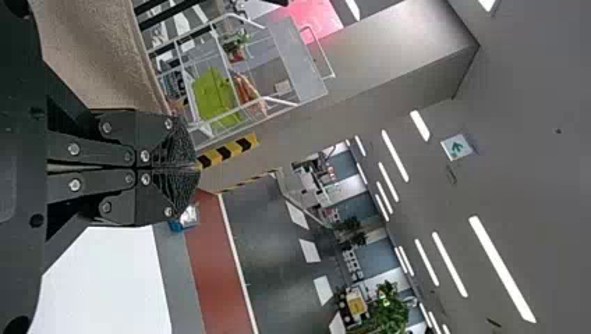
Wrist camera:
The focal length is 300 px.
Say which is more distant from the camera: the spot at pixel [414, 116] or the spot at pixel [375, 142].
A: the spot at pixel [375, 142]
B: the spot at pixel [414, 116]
A
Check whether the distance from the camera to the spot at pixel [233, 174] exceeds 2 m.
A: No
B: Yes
B
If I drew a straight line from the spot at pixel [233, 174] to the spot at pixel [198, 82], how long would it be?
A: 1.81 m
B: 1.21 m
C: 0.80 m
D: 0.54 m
B
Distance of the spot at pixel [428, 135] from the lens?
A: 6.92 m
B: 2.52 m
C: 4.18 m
C
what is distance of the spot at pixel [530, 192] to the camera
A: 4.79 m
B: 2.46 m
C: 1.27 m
B
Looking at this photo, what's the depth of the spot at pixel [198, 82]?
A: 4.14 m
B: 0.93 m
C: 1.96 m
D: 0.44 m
C
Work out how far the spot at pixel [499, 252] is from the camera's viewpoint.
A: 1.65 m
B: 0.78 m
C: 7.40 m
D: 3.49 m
D
